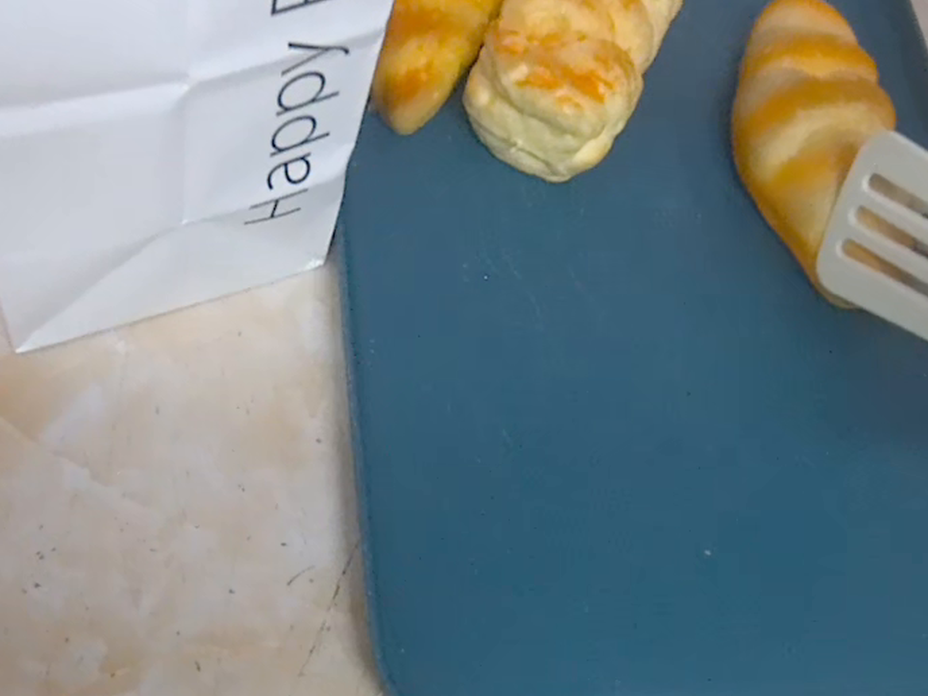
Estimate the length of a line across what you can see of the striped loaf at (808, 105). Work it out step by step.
Physical size: about 7.9 cm
Edge pixels: (756, 205), (850, 26)
Size in pixels = sqrt((850 - 756)^2 + (205 - 26)^2) = 202 px
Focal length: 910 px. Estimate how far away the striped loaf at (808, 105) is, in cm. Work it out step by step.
Depth = focal length * physical size / size in pixels = 910 * 7.9 / 202 = 35.6 cm
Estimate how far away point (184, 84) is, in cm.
21.8
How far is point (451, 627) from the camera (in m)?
0.291
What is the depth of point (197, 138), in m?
0.236
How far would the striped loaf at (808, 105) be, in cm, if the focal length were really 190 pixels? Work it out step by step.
Depth = focal length * physical size / size in pixels = 190 * 7.9 / 202 = 7.4 cm
